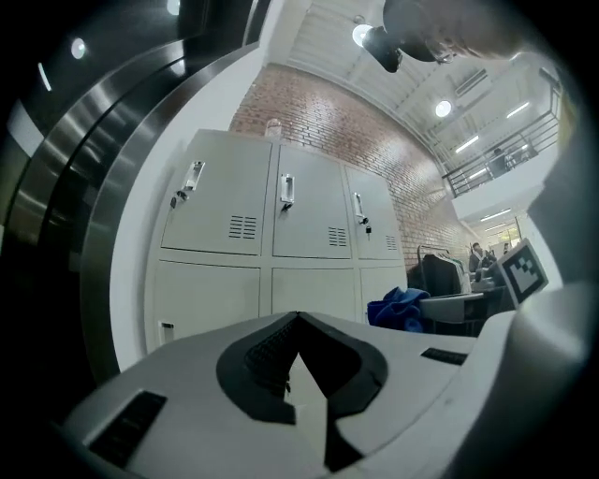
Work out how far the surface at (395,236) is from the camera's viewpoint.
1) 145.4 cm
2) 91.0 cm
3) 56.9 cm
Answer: 3
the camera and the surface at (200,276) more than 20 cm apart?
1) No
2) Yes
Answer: 2
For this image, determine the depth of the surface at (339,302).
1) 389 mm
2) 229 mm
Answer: 1
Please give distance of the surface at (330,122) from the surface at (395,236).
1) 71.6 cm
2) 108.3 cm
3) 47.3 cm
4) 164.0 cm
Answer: 4
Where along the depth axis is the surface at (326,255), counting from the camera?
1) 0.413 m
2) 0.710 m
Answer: 1
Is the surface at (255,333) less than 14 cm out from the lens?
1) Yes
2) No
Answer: 1
